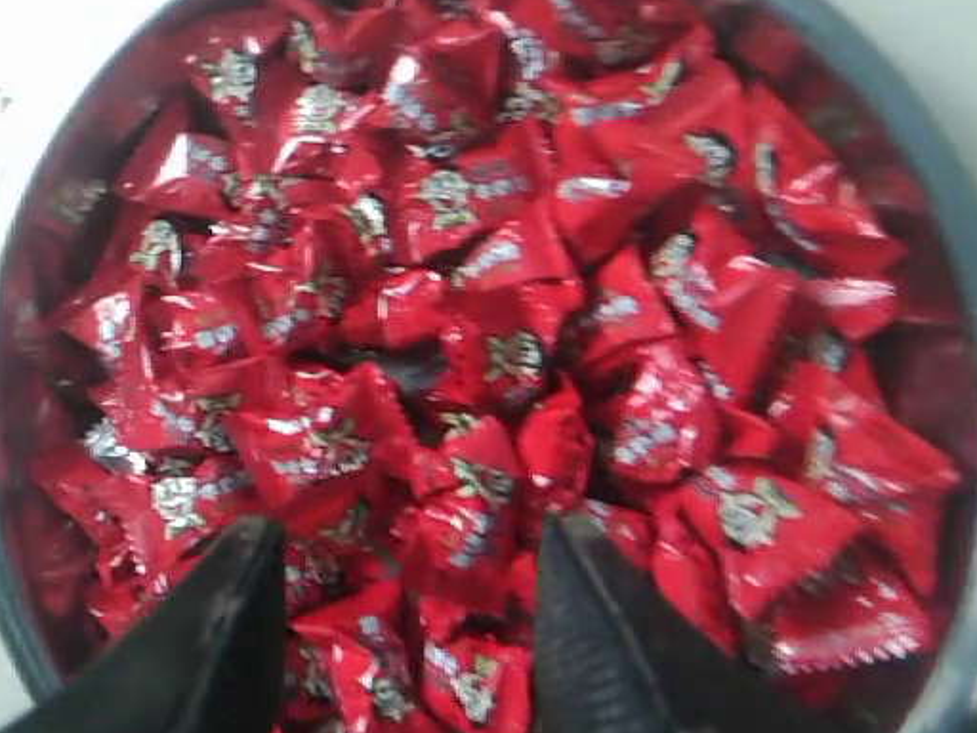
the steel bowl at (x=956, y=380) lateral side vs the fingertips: right
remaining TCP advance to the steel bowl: 0.06 meters
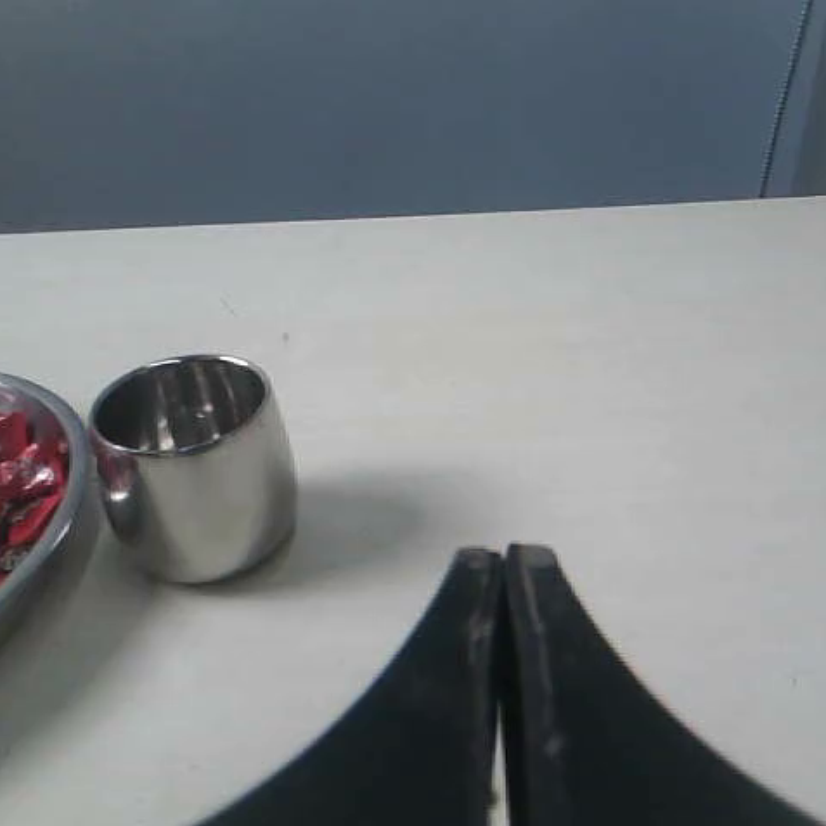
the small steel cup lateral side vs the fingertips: left
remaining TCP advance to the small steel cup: 0.19 meters
